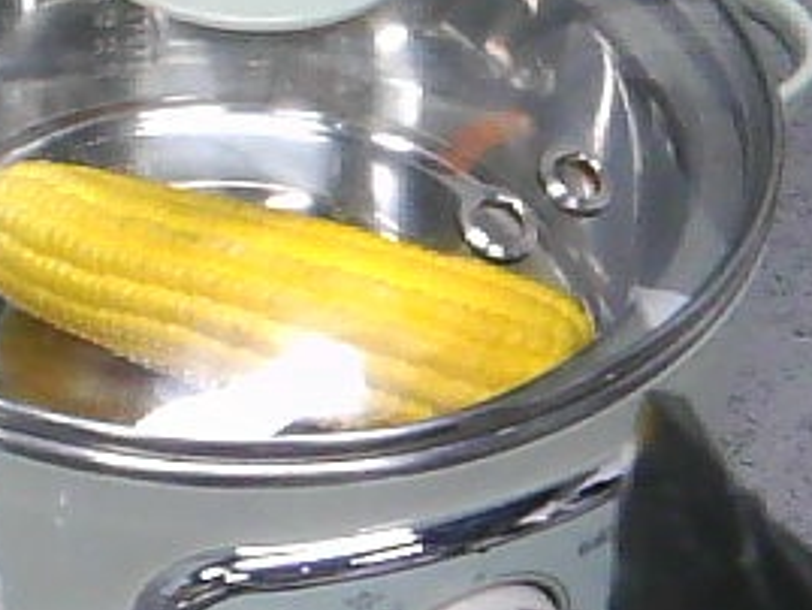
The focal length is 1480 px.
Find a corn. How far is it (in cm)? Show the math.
Pixel: (194, 282)
Endpoints: (210, 386), (251, 207)
Span in pixels = sqrt((251 - 210)^2 + (386 - 207)^2) = 184 px
Physical span: about 4.3 cm
Distance = focal length * physical span / span in pixels = 1480 * 4.3 / 184 = 34.6 cm
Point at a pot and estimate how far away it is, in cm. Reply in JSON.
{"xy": [209, 596], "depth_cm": 25.9}
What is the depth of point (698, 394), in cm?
29.3
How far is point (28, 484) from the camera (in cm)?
25.3
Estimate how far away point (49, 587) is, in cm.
26.7
